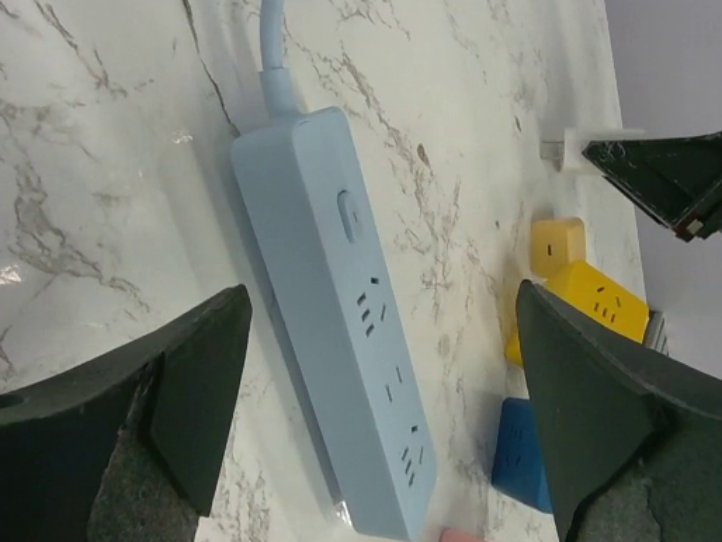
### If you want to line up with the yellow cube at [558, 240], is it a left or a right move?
right

